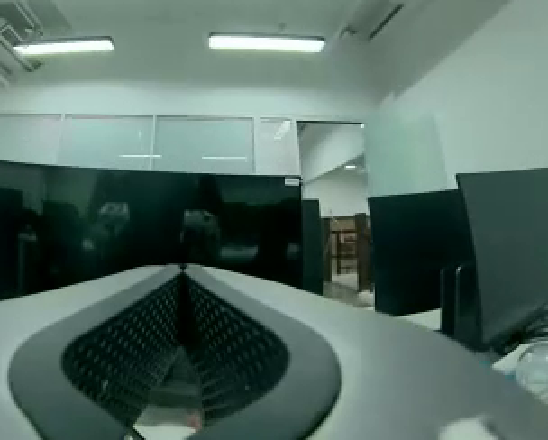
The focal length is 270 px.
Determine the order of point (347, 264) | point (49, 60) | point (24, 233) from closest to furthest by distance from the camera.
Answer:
point (24, 233)
point (49, 60)
point (347, 264)

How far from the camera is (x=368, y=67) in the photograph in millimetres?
3359

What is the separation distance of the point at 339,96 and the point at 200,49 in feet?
6.03

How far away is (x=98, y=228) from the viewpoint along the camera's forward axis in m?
0.36

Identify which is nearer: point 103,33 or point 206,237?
point 206,237

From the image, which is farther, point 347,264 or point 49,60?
point 347,264

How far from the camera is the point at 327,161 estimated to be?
325.9 cm

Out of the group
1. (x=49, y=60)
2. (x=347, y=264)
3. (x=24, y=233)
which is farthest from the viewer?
(x=347, y=264)

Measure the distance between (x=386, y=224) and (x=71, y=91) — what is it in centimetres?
344.3

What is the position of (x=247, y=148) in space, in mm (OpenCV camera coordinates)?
(-266, -764, 2907)

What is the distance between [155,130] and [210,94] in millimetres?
763

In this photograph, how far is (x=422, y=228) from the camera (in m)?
0.89

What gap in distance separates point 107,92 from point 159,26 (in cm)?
112.5

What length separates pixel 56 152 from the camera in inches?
92.72

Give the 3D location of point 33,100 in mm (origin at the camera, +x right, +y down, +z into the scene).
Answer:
(-2904, -1318, 2225)

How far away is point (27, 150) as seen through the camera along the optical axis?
2.25 meters

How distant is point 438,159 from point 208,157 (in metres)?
2.36

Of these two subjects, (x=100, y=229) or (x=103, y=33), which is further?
(x=103, y=33)

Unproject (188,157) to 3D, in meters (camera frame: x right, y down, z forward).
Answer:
(-0.896, -0.641, 2.744)

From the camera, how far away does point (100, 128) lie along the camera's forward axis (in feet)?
8.18

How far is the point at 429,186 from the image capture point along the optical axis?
2.70 m

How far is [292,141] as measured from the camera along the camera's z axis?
303.6cm

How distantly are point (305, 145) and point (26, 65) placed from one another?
3712mm
